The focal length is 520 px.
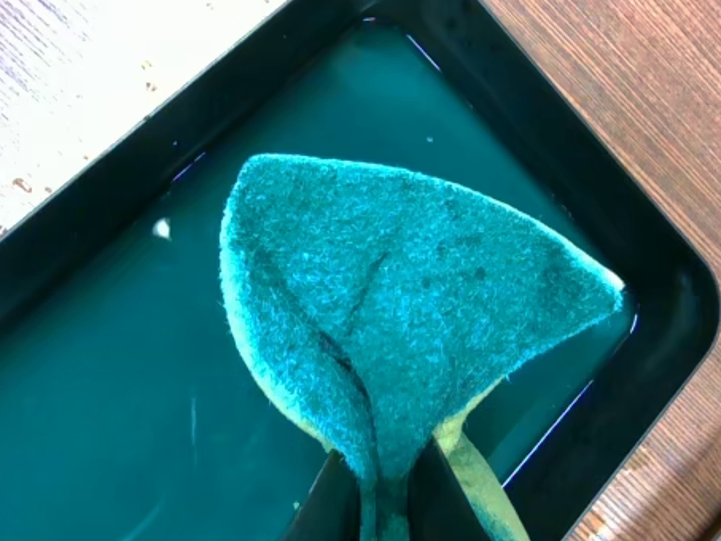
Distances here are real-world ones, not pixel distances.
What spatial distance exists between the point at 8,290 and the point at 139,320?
0.04m

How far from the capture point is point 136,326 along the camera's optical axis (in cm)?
18.6

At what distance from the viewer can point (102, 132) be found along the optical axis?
0.19 metres

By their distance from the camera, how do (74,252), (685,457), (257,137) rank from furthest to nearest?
(685,457) > (257,137) > (74,252)

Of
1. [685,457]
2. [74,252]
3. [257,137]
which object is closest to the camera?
[74,252]

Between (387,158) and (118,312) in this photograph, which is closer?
(118,312)

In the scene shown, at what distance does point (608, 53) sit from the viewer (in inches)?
9.14

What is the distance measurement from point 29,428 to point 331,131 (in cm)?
14.9

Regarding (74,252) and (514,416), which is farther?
(514,416)

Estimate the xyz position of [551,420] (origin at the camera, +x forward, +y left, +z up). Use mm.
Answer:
(208, -79, -62)

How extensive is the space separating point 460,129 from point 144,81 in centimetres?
12.3

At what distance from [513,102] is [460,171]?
0.03 metres

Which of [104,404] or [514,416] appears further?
[514,416]

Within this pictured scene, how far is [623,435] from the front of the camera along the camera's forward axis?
0.577 ft

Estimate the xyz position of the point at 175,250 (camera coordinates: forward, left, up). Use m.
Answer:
(0.190, 0.066, 0.007)

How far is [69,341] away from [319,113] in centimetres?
12.2

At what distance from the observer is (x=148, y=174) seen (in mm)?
178

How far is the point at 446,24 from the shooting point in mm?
199

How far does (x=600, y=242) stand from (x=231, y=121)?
15.5 cm

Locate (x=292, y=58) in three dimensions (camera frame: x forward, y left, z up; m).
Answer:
(0.195, 0.025, 0.079)

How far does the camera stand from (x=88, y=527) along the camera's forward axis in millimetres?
178

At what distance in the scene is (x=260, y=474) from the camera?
7.45 inches

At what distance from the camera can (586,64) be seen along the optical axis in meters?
0.23
